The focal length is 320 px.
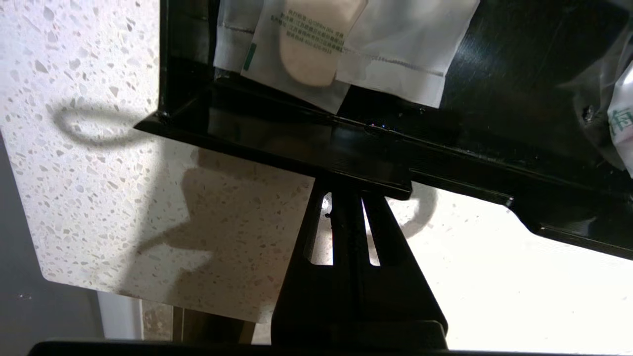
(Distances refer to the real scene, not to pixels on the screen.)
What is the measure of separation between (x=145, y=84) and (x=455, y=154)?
0.142 m

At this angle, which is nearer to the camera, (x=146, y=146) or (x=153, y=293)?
(x=146, y=146)

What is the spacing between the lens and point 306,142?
119mm

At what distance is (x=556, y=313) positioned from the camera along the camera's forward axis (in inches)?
8.12

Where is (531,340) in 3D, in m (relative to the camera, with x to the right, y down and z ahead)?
(0.149, 0.111, 0.222)

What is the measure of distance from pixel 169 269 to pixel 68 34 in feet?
0.449

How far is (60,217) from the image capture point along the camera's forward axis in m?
0.186

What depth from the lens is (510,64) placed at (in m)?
0.128

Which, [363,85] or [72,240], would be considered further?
[72,240]

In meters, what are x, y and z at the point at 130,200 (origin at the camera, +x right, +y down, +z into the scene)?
(-0.104, 0.010, 0.176)

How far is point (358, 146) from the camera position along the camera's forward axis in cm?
12.8

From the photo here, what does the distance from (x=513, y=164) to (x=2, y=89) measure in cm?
23.8

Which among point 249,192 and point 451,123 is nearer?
point 451,123

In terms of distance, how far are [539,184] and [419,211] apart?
0.055m

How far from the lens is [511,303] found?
8.04 inches

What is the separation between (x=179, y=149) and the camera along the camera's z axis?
0.522 feet

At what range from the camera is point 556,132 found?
13.8cm

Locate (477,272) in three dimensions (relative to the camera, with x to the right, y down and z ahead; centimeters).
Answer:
(9.6, 5.4, 19.2)

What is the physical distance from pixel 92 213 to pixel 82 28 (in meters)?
0.101

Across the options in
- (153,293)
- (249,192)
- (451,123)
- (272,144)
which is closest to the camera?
(272,144)

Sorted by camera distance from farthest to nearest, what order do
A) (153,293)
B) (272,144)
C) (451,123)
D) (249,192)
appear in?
(153,293) > (249,192) > (451,123) > (272,144)

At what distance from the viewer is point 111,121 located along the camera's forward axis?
6.03 inches
